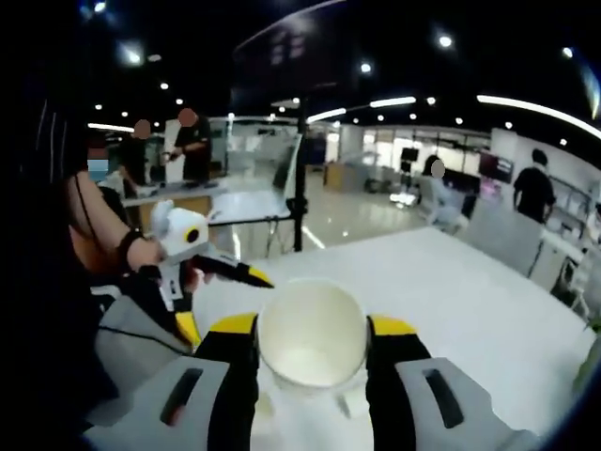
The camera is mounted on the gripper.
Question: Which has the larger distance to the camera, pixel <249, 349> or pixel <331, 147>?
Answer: Pixel <331, 147> is deeper.

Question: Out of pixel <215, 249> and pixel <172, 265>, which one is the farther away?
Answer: Probably pixel <215, 249>.

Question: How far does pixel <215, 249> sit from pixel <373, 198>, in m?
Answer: roughly 5.06 m

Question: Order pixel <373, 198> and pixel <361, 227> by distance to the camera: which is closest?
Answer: The nearer one is pixel <361, 227>.

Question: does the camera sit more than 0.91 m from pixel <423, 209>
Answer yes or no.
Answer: yes

